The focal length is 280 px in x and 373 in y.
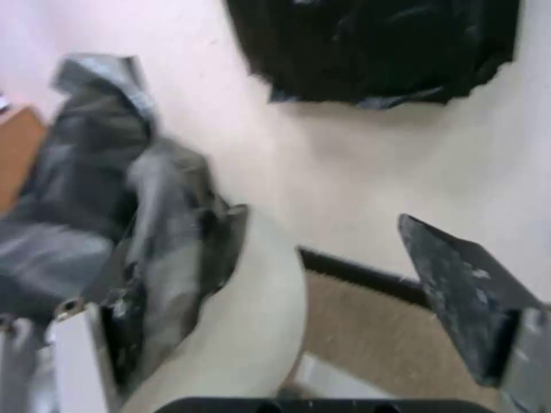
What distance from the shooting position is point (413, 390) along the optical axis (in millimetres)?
541

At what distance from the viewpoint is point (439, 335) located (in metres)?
0.573
